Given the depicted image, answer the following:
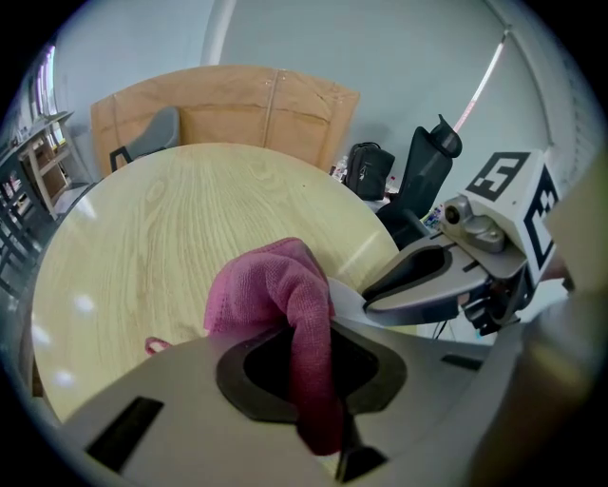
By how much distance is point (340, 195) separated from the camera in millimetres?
296

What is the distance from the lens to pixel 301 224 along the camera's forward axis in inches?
7.89

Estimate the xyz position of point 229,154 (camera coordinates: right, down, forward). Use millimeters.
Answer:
(-173, -206, 276)

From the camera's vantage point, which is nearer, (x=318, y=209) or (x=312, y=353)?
(x=312, y=353)

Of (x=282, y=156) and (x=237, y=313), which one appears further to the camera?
(x=282, y=156)

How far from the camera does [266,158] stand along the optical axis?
0.313 metres

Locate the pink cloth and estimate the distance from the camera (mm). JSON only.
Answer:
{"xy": [275, 296], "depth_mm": 91}

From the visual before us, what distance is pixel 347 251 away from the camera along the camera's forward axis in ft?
0.637

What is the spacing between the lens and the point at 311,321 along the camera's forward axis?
0.242ft

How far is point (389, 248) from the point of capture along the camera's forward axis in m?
0.232

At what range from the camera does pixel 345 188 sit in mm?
331

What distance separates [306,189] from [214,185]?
0.535 ft

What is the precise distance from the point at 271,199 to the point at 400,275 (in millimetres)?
203

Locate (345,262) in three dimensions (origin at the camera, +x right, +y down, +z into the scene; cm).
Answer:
(5.3, 2.3, 18.1)

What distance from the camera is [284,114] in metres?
0.587

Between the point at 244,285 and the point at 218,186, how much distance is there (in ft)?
0.612

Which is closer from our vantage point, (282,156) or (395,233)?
(282,156)

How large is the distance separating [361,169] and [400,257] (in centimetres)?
98.1
